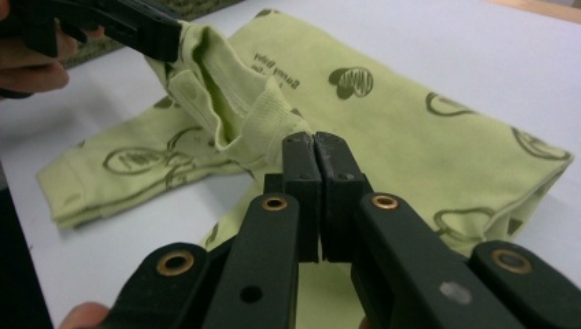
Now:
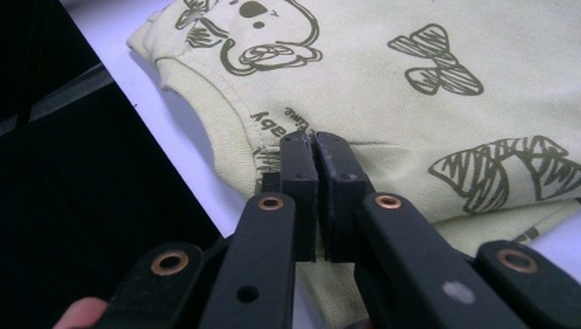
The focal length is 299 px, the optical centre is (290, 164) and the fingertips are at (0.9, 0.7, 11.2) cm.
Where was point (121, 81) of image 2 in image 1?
[23, 221]
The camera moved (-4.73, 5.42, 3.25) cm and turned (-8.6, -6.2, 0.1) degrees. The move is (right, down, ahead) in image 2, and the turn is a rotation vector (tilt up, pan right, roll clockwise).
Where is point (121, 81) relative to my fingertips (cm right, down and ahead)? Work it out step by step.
In image 1: (23, 221)
Lens distortion: small
Without the rotation = (23, 221) rotated by (8.6, 6.2, -0.1) degrees = (80, 173)
Shift in y = 173 - 81 = 92 px
Pixels from centre = 173 - 164 = 9 px
Depth = (focal length × move down - pixels from centre × move ahead) / shift = (299 × 5.42 - 9 × 3.25) / 92 = (1620.58 - 29.25) / 92 = 1591.33 / 92 = 17.3 cm
Right of the camera = (x - centre x) × depth / focal length = (121 - 290) × 17.3 / 299 = -9.8 cm
Down from the camera = (y - centre y) × depth / focal length = (81 - 164) × 17.3 / 299 = -4.8 cm
From the fingertips = (right, down, depth) - fingertips = (-9.8, -4.8, 17.3) - (0.9, 0.7, 11.2) = (-10.7, -5.5, 6.1) cm
Would the fingertips close on that exact spot? no
